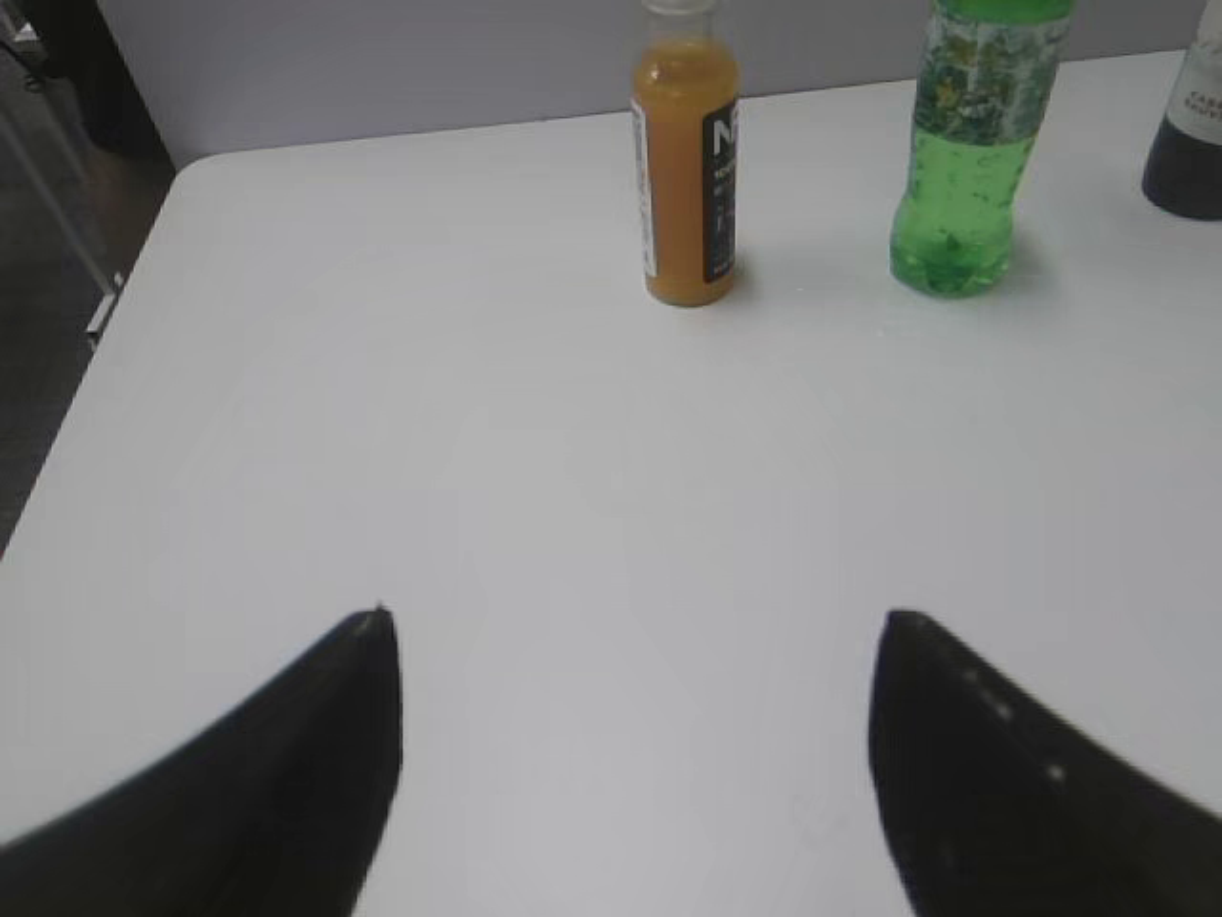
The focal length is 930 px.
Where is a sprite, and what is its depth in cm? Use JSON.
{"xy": [972, 155], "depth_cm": 41.1}
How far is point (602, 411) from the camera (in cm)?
43.2
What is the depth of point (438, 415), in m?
0.434
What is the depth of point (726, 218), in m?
0.453
